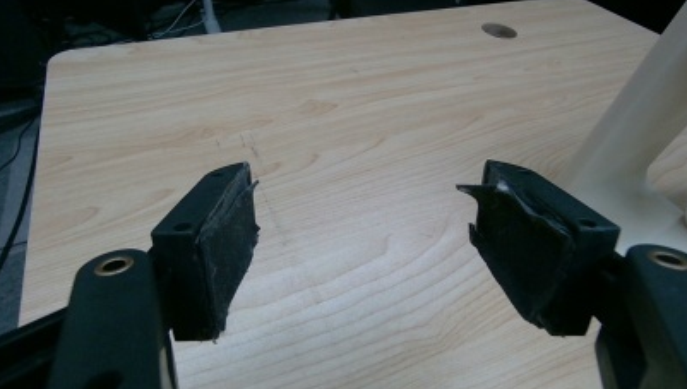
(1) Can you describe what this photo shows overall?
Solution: A light wood-grain tabletop fills most of the view, with black gripper parts reaching in from the lower left and lower right. A smooth, pale object with a slanted upright part stands on the right side. Beyond the table's edges it is dark, with some cables visible on the left.
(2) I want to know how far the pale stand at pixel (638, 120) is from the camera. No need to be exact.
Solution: Somewhere near 22 centimetres.
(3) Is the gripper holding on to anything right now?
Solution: No, there is nothing between its jaws.
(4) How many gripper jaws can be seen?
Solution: Two jaws.
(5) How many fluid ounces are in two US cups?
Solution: Two US cups hold 16 US fluid ounces.
